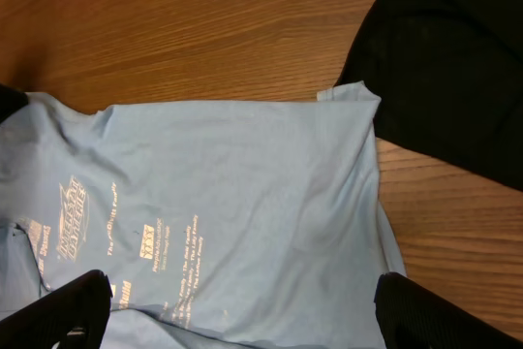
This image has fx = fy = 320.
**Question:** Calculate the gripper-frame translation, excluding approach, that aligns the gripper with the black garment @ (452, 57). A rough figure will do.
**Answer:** Right: 17 centimeters and up: 5 centimeters

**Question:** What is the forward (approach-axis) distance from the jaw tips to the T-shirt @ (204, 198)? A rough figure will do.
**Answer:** Roughly 24 centimeters

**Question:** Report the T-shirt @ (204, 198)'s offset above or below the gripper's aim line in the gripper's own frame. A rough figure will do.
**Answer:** Down: 10 centimeters

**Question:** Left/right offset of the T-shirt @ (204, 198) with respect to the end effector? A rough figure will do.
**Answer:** Left: 4 centimeters

